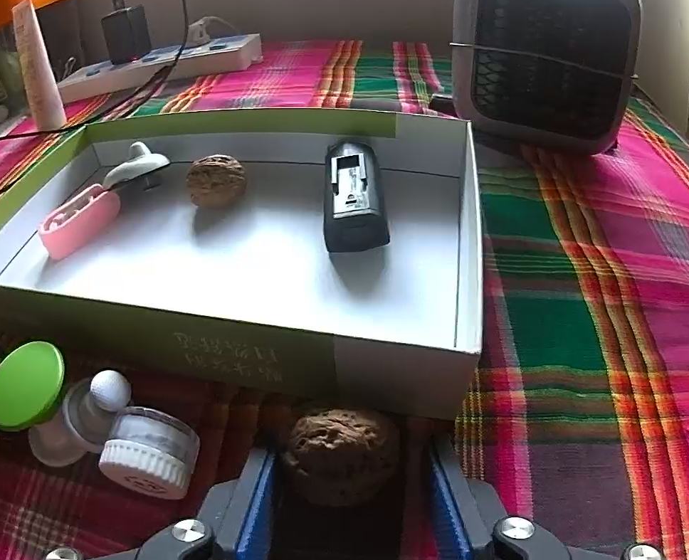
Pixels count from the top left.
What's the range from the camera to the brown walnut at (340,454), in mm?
about 100mm
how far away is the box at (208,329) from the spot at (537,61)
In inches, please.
about 9.2in
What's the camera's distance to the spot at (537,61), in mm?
about 221mm
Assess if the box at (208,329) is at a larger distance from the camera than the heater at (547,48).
no
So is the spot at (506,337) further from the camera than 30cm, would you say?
no
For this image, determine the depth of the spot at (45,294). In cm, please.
about 12.6cm
